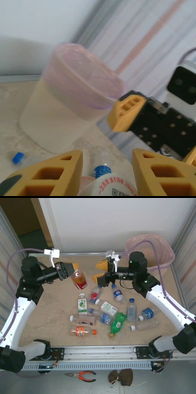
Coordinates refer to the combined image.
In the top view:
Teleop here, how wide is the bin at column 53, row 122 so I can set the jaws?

20.5cm.

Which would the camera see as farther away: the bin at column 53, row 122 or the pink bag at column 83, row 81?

The bin.

